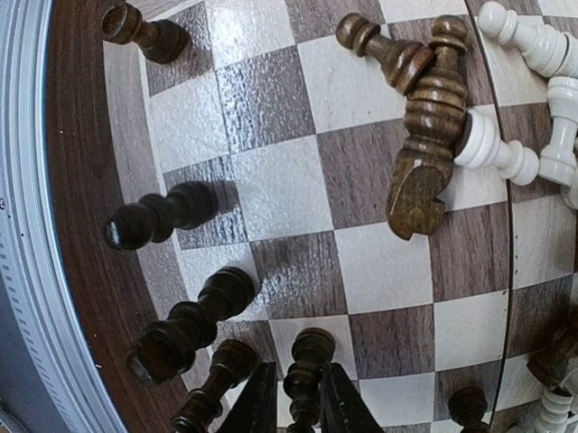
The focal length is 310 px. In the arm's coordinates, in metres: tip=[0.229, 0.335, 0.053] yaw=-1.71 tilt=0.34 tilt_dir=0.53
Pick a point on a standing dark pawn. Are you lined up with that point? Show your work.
Standing dark pawn: pixel (309, 356)
Spot straight below the gripper: (298, 378)
Error right in the image ≈ 0.002 m
Error up in the image ≈ 0.005 m
Image right, in the arm's axes = (cos(yaw), sin(yaw)) = (cos(-1.71), sin(-1.71)) = (-0.139, -0.990)
Image up, in the arm's axes = (-sin(yaw), cos(yaw)) = (0.990, -0.139)
Move = error right × image right + error up × image up = 0.002 × (-0.139, -0.990) + 0.005 × (0.990, -0.139) = (0.005, -0.003) m
Target = tip + move = (0.229, 0.335) + (0.005, -0.003) = (0.234, 0.332) m
Distance to move = √(0.005² + (-0.003)²) = 0.006 m
Lined up (within 0.02 m)? 0.006 < 0.02, so yes
